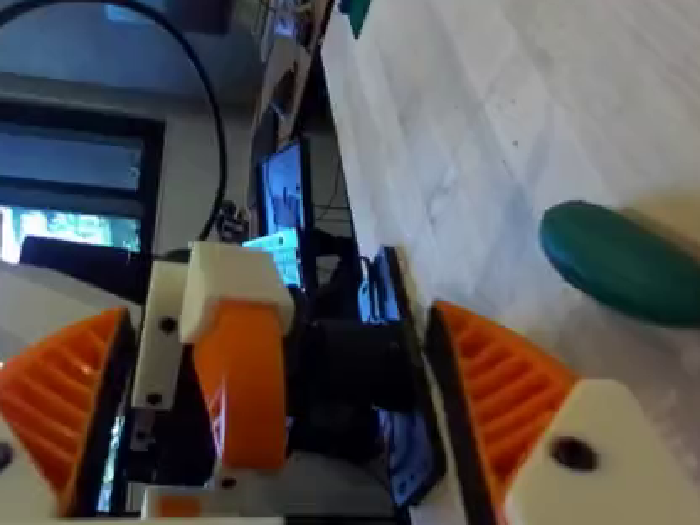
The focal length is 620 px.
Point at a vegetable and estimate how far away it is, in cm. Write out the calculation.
Location: (638, 261)
Endpoints: (617, 309), (656, 233)
Size in the image = √((656 - 617)² + (309 - 233)²) = 85 px
True size ≈ 3.0 cm
Distance = focal length · true size / size in the image = 620 · 3.0 / 85 = 21.9 cm
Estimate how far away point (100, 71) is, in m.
3.203
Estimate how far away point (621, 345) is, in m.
0.252
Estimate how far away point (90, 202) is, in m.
3.257
